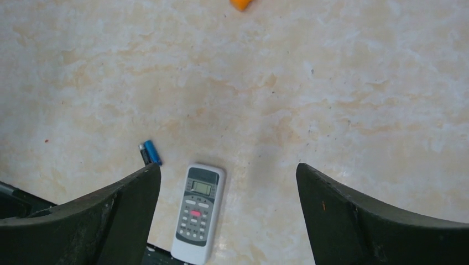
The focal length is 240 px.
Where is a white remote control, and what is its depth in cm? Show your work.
Position in the image: (202, 194)
Edge pixels: (180, 210), (217, 218)
Span in the image = √((217 − 180)² + (218 − 210)²) = 38 px
Physical span ≈ 5.2 cm
Distance from the camera = focal length × physical span ÷ span in the image = 240 × 5.2 ÷ 38 = 32.8 cm
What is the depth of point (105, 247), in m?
0.083
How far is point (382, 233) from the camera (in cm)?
6.4
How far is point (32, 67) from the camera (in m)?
0.425
